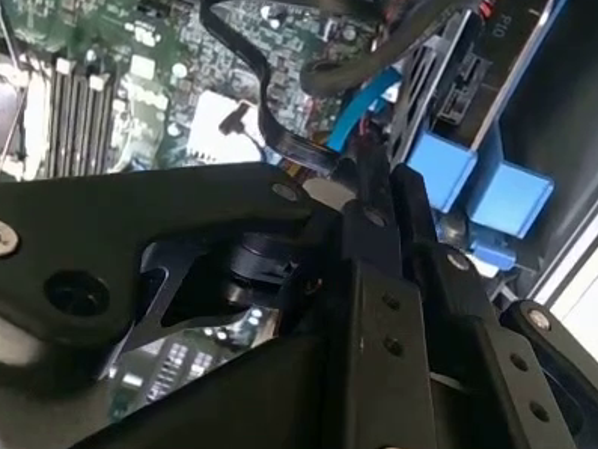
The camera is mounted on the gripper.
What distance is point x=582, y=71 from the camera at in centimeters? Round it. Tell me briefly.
Estimated at 25 centimeters.
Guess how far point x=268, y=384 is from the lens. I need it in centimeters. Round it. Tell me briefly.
About 8 centimeters from the camera.
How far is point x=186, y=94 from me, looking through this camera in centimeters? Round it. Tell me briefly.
37 centimeters or so.
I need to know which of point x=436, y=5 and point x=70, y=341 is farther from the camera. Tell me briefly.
Point x=436, y=5 is the farther one.
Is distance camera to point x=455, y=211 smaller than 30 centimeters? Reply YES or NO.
YES.
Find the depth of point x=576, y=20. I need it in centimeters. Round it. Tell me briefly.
Roughly 27 centimeters from the viewpoint.
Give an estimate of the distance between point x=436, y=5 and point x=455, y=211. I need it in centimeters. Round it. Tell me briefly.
I get 8 centimeters.
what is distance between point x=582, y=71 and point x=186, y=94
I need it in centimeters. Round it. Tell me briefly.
The distance is about 23 centimeters.
